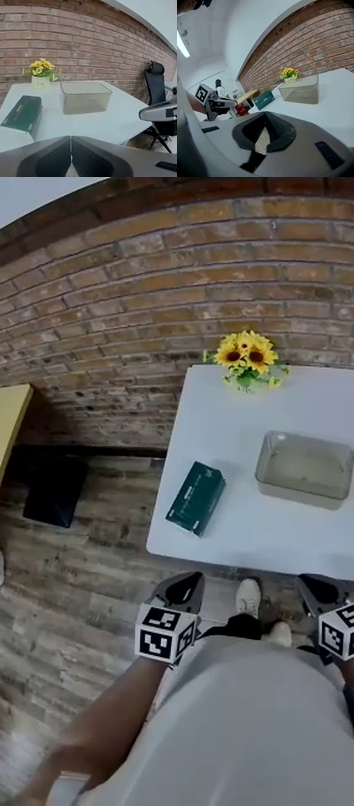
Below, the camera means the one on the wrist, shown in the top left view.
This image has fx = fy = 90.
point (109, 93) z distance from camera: 40.8 centimetres.
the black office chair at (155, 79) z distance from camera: 124.0 centimetres.
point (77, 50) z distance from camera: 71.9 centimetres.
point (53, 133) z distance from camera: 26.7 centimetres.
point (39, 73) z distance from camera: 51.2 centimetres.
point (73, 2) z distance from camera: 55.8 centimetres.
